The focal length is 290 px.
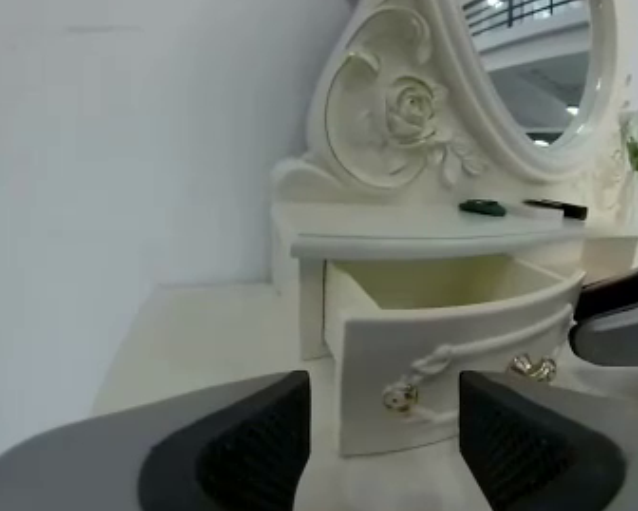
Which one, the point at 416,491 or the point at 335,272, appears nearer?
the point at 416,491

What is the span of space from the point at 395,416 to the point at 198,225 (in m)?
0.248

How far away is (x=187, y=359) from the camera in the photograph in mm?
190

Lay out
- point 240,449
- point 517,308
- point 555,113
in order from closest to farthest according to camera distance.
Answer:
point 240,449 → point 517,308 → point 555,113

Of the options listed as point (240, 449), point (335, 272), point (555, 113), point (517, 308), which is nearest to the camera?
point (240, 449)

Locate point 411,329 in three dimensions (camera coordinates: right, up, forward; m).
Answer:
(0.034, -0.029, 0.105)

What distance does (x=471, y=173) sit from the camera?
29.7 cm

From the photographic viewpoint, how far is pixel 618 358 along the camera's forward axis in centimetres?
9.4

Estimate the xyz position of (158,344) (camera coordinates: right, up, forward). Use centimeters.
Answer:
(-11.9, -6.5, 20.3)

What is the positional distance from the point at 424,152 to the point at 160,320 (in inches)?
11.38

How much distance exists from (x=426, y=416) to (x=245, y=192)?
248 millimetres

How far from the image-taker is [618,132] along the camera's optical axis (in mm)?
349

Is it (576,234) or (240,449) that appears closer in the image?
(240,449)

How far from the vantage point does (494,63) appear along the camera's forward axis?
315mm

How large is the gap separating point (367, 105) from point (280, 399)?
25.1 centimetres

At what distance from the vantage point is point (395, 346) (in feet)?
0.364

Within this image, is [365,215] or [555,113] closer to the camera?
[365,215]

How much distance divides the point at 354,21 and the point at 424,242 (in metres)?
0.227

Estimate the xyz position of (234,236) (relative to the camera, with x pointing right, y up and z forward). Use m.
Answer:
(-0.086, 0.019, 0.295)

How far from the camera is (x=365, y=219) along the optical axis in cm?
20.8

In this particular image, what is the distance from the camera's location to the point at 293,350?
0.673 feet

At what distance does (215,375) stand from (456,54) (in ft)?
1.154

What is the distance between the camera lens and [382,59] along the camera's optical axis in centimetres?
23.2
